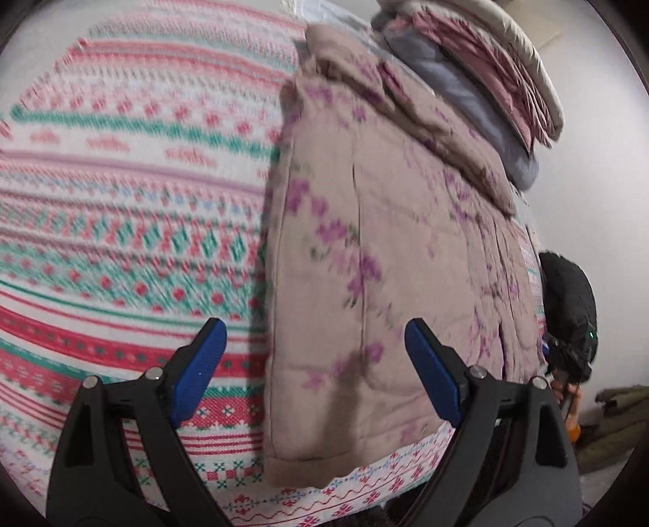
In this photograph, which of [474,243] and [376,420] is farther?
[474,243]

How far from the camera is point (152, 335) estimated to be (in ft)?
0.36

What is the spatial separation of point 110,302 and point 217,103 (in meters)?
0.18

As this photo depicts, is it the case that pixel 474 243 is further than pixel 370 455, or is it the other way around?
pixel 474 243

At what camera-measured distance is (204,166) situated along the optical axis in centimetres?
15.8

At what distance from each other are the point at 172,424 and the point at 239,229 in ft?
0.42

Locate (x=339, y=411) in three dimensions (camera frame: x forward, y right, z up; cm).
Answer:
(12.2, 1.3, -8.6)

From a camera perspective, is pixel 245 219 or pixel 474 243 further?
pixel 474 243

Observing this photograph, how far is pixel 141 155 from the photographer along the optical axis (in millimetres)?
134

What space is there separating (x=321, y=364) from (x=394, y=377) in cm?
5.5

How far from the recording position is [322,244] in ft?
0.51

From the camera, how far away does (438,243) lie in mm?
228

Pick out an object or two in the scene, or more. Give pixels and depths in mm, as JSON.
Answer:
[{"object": "striped patterned blanket", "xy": [122, 203], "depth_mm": 120}]

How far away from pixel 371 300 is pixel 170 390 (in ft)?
0.41

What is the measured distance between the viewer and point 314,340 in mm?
131

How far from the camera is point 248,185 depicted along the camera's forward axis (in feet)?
0.57

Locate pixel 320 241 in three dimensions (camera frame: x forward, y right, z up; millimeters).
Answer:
(154, 3, 11)

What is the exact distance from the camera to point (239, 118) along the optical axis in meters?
0.19
